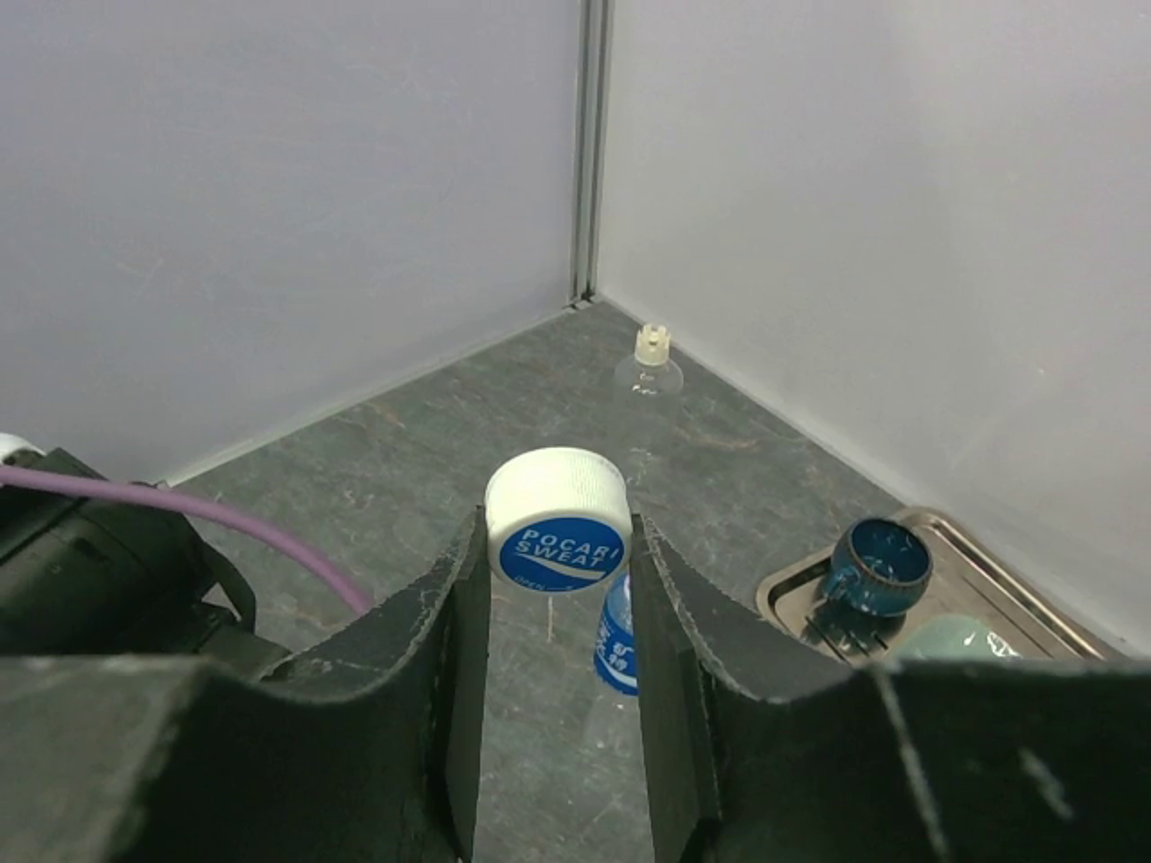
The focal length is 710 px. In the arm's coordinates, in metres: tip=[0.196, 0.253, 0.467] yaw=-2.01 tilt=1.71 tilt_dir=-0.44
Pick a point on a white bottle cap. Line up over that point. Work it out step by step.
White bottle cap: at (558, 498)
Where the gripper would land: (563, 531)
Error right in the picture ≈ -0.001 m
Error up in the picture ≈ -0.009 m (measured in the arm's xy plane; from this camera angle, the point appears above the landing spot)
Picture right, in the arm's axes = (cos(yaw), sin(yaw)) = (cos(-2.01), sin(-2.01)) = (-0.425, -0.905)
Picture up, in the arm's axes = (-sin(yaw), cos(yaw)) = (0.905, -0.425)
Move = error right · picture right + error up · picture up = -0.001 · (-0.425, -0.905) + (-0.009) · (0.905, -0.425) = (-0.008, 0.005) m
Goal = tip + move = (0.196, 0.253) + (-0.008, 0.005) = (0.188, 0.258) m
Length of the move = √((-0.008)² + 0.005²) = 0.009 m
Lined up already (within 0.02 m)? 0.009 < 0.02, so yes
